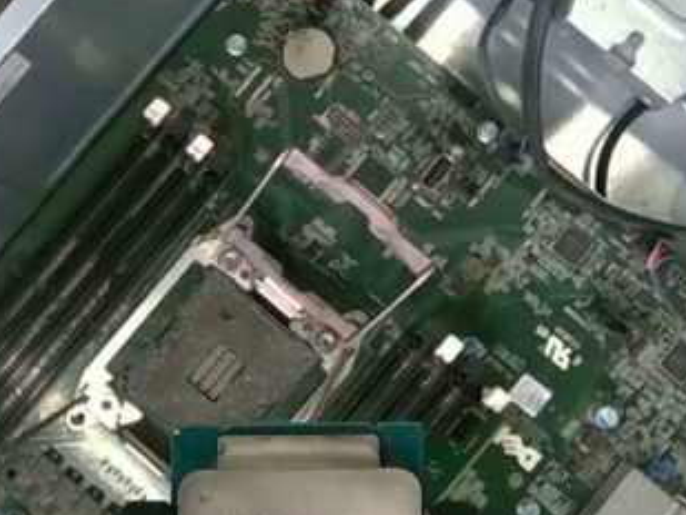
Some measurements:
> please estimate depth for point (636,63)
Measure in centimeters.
Roughly 26.1 centimeters from the viewpoint.
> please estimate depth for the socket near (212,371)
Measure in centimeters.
Roughly 32.7 centimeters from the viewpoint.
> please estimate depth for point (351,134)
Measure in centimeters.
Roughly 33.4 centimeters from the viewpoint.
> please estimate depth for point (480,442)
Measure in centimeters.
Roughly 30.9 centimeters from the viewpoint.
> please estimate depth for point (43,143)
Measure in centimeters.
Roughly 28.0 centimeters from the viewpoint.
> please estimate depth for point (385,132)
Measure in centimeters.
Roughly 33.6 centimeters from the viewpoint.
